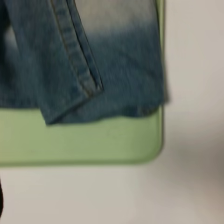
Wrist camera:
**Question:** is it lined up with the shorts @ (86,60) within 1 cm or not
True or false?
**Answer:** false

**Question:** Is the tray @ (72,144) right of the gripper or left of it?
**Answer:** left

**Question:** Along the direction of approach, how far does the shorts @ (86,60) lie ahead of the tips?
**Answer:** 22.2 cm

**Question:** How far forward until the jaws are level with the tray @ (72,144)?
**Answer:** 21.9 cm

